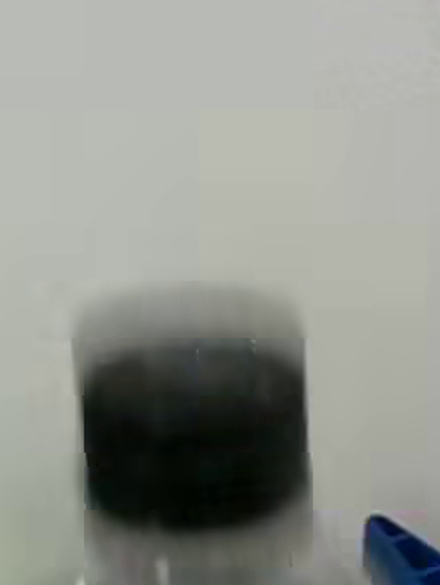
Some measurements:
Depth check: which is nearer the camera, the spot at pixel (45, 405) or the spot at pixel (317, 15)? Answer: The spot at pixel (317, 15)
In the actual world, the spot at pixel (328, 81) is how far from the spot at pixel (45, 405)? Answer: 15.5 cm
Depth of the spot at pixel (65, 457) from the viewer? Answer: 26.4 cm
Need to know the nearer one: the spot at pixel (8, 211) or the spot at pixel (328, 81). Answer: The spot at pixel (328, 81)
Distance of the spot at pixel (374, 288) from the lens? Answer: 18.6 cm
